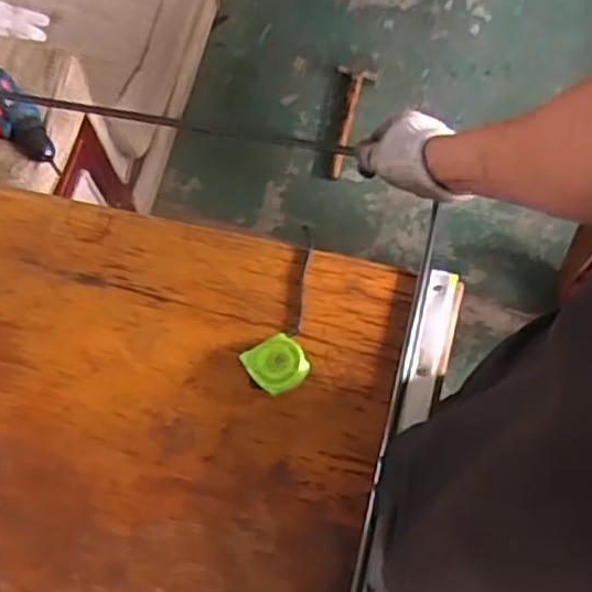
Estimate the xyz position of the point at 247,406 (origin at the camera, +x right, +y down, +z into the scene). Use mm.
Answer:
(-51, 116, 726)

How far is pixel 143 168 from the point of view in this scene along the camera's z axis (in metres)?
1.51

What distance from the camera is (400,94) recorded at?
6.080 feet

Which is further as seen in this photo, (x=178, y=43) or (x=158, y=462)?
(x=178, y=43)

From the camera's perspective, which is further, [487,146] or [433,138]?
[433,138]

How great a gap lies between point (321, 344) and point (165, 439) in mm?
189

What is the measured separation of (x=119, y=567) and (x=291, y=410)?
23.1 centimetres

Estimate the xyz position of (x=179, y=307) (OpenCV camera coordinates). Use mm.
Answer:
(-127, 13, 766)

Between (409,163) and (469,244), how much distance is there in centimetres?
99.3

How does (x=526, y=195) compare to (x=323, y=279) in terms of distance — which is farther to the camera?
(x=323, y=279)

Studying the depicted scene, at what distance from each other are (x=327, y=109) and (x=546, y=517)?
1588 mm

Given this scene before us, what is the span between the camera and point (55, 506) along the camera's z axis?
69.5 centimetres

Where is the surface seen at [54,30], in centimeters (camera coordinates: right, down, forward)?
(-47.2, -51.3, 142.2)

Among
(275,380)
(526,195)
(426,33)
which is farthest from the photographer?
(426,33)

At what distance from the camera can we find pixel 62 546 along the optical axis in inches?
26.72

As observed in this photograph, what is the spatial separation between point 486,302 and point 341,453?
3.064 feet

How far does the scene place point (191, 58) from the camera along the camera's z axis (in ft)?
5.64

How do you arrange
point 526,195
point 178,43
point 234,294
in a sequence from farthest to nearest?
point 178,43 > point 234,294 > point 526,195

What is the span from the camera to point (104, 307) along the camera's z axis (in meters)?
0.77

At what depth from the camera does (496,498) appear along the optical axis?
12.81 inches

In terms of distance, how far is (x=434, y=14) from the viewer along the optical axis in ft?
6.13

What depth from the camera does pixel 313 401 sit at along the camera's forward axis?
2.373ft

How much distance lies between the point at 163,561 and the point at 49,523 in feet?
0.41
